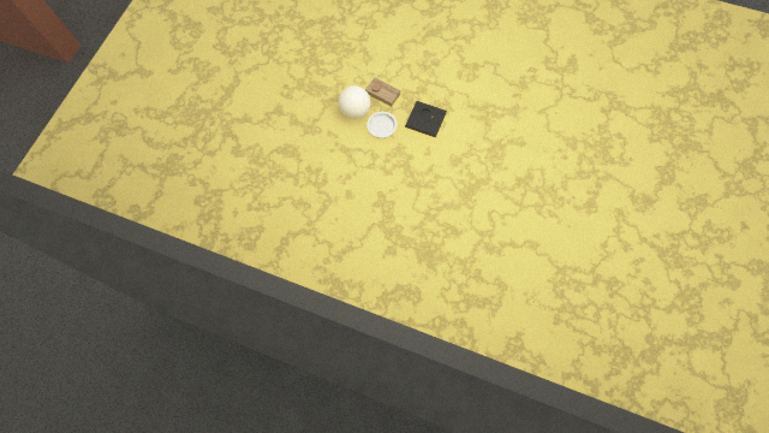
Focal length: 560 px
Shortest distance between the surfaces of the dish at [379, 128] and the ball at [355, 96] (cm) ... 1.1
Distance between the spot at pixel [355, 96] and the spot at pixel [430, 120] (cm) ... 16.6
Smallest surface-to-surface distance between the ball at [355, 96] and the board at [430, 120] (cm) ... 8.2
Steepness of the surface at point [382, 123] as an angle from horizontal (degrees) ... 2
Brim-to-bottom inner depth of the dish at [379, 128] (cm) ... 0.8
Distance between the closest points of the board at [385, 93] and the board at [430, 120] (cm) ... 4.0
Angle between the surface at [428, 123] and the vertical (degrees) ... 88
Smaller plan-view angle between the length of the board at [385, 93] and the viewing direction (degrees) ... 53
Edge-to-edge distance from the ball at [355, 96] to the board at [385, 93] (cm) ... 1.8
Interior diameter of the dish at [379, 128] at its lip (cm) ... 5.4
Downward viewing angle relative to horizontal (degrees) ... 68
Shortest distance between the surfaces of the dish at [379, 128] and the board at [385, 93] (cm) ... 2.1
